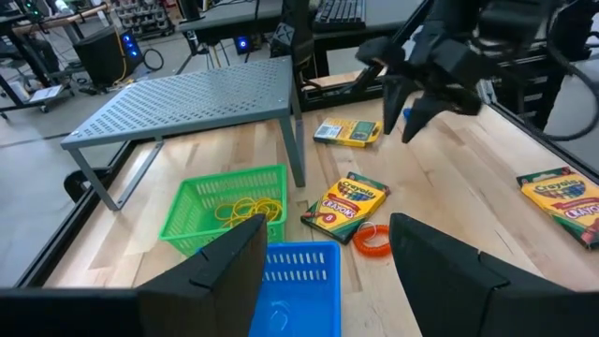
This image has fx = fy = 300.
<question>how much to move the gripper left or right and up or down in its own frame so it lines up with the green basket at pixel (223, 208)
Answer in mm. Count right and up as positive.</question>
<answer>-128, -149</answer>
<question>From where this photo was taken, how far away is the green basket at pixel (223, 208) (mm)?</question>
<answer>448</answer>
